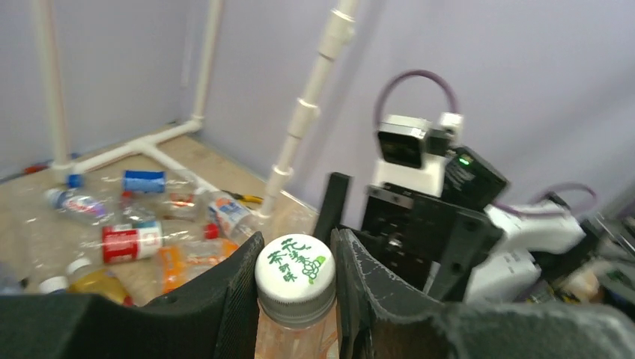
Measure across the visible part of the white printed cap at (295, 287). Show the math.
Actual size ≈ 3.0 cm
Endpoints: (295, 234), (295, 327)
Size in pixels = 327 − 234 = 93 px
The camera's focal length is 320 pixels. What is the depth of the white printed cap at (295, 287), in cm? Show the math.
Depth = focal length × actual size ÷ size in pixels = 320 × 3.0 ÷ 93 = 10.3 cm
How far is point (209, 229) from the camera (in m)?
0.636
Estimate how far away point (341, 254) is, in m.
0.111
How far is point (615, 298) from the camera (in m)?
1.070
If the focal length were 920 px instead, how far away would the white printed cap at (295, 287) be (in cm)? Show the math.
Depth = focal length × actual size ÷ size in pixels = 920 × 3.0 ÷ 93 = 29.7 cm
